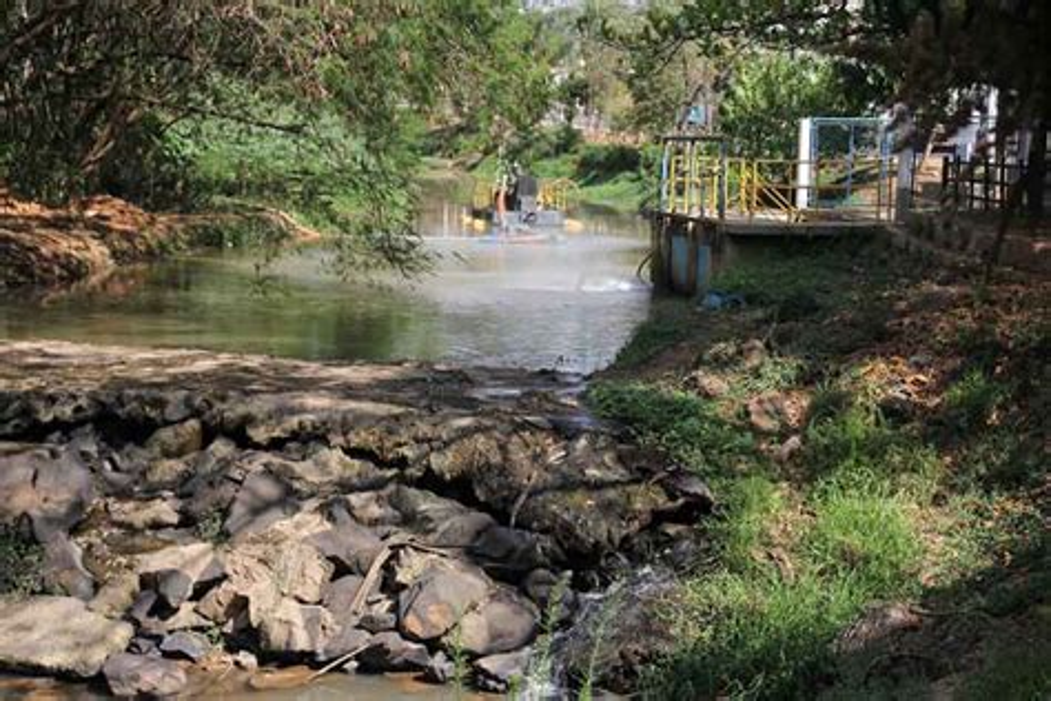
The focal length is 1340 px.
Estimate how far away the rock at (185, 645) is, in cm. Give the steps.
Edges: (161, 639), (212, 650)
True size ≈ 33.9 cm
Size in pixels = √((212 − 161)² + (650 − 639)²) = 52 px
Depth = focal length × true size / size in pixels = 1340 × 33.9 / 52 = 873.6 cm
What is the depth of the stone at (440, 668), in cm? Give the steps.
Edges: (441, 650), (441, 682)
True size ≈ 20.7 cm
Size in pixels = 682 − 650 = 32 px
Depth = focal length × true size / size in pixels = 1340 × 20.7 / 32 = 866.8 cm
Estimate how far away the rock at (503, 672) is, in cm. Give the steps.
Edges: (474, 669), (533, 655)
True size ≈ 38.8 cm
Size in pixels = √((533 − 474)² + (669 − 655)²) = 61 px
Depth = focal length × true size / size in pixels = 1340 × 38.8 / 61 = 852.3 cm
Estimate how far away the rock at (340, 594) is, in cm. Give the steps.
Edges: (351, 574), (334, 614)
True size ≈ 30.3 cm
Size in pixels = √((351 − 334)² + (614 − 574)²) = 43 px
Depth = focal length × true size / size in pixels = 1340 × 30.3 / 43 = 944.2 cm
